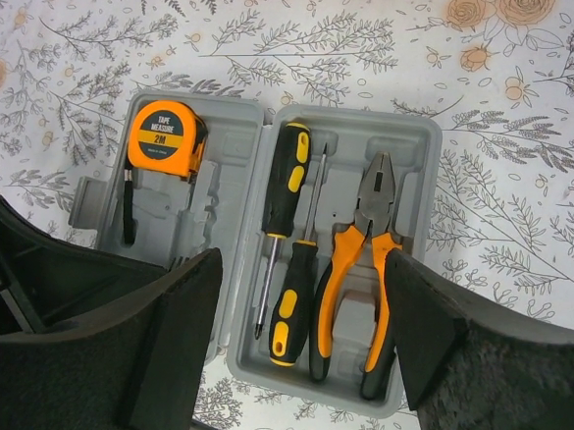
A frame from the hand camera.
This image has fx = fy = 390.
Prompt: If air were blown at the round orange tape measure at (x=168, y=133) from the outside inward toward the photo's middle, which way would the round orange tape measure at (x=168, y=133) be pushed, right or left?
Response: Right

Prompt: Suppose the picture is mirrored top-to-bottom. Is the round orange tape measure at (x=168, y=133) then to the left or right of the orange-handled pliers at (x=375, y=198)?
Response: Left

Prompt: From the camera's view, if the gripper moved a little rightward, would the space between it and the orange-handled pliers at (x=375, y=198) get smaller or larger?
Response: Smaller

